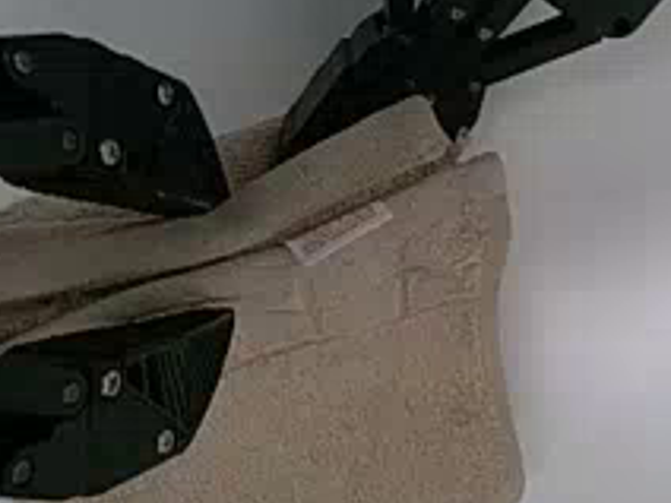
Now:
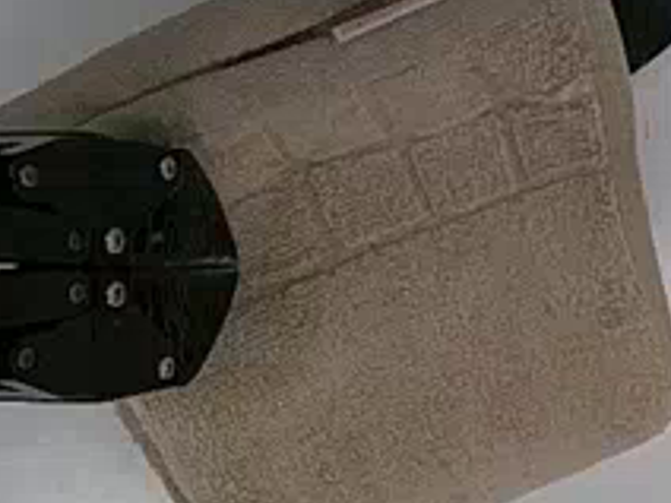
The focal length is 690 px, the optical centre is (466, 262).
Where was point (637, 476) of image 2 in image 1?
out of view
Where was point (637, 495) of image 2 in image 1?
out of view
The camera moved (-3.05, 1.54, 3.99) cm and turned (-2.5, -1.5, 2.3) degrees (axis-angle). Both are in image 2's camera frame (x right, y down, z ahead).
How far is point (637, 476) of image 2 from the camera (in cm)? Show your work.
Match in image 1: out of view, so can't triangulate
Depth ≈ 32.8 cm
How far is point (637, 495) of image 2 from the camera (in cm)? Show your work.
Match in image 1: out of view, so can't triangulate
Depth ≈ 33.3 cm
